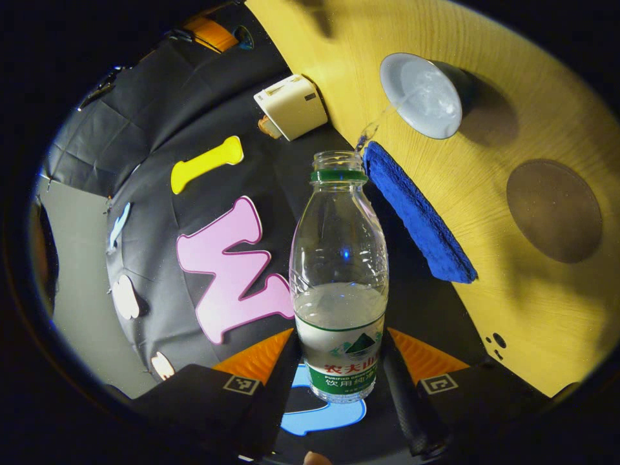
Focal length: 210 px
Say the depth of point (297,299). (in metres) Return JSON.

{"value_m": 0.101}

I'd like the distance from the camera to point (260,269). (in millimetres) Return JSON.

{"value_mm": 455}

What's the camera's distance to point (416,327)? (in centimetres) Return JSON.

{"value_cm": 36.0}

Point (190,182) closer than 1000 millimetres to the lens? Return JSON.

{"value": true}

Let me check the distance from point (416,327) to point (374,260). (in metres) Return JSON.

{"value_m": 0.398}

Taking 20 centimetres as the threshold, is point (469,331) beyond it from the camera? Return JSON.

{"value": true}

